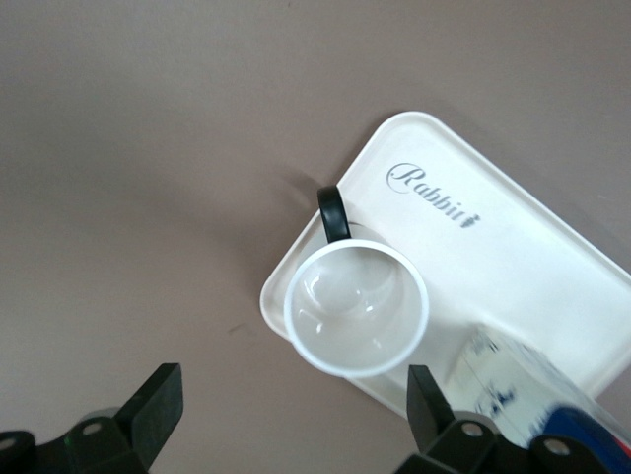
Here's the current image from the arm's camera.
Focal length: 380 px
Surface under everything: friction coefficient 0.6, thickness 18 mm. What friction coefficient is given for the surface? 0.6
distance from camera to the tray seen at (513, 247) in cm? 32.5 centimetres
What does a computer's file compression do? It makes files take up less storage space.
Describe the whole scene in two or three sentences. A white tray with the word "Rabbit" on it lies on a plain grey-brown surface. An empty white mug with a black handle is over the tray's left end, and a whitish package with blue on it is at the lower right. Two black gripper fingers reach in from the bottom of the view.
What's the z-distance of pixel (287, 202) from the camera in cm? 32.0 centimetres
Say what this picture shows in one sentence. A white mug with a black handle and a clear or whitish package with blue markings sit on a white tray, with two black gripper fingers at the bottom edge.
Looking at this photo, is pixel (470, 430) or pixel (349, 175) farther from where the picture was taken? Pixel (349, 175)
